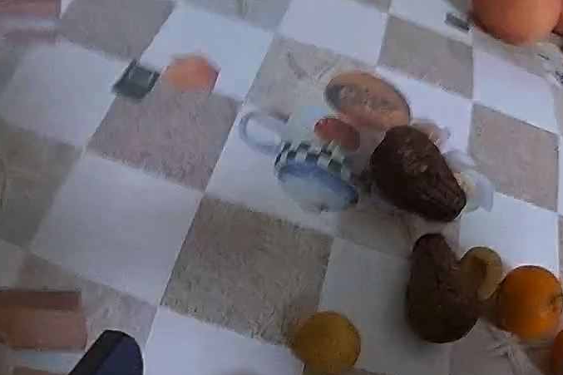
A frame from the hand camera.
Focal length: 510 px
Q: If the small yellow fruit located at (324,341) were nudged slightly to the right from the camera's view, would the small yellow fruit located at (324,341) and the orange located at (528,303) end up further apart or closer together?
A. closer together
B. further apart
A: A
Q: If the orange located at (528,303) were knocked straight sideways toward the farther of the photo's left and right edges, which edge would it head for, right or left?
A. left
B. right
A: A
